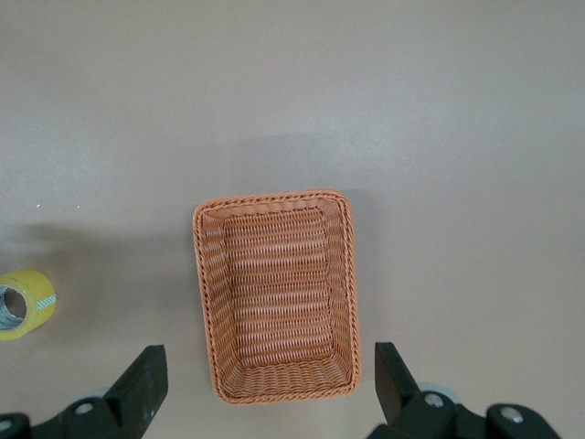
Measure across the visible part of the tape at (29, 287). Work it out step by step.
Actual size ≈ 10.2 cm
Edge pixels: (28, 270), (28, 332)
Size in pixels = 332 - 270 = 62 px
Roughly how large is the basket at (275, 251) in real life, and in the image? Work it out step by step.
Actual size ≈ 33.3 cm
Edge pixels: (269, 195), (288, 399)
Size in pixels = √((288 - 269)² + (399 - 195)²) = 205 px
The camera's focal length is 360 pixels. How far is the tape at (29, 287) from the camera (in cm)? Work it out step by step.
Distance from the camera = focal length · actual size / size in pixels = 360 · 10.2 / 62 = 59.2 cm
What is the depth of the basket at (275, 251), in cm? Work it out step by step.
Distance from the camera = focal length · actual size / size in pixels = 360 · 33.3 / 205 = 58.5 cm
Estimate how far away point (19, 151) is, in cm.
58.9
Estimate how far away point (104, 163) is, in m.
0.59
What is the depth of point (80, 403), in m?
0.10
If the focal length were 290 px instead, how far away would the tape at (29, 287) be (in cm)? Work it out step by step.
Distance from the camera = focal length · actual size / size in pixels = 290 · 10.2 / 62 = 47.7 cm
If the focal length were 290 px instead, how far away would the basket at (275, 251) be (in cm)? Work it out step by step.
Distance from the camera = focal length · actual size / size in pixels = 290 · 33.3 / 205 = 47.1 cm
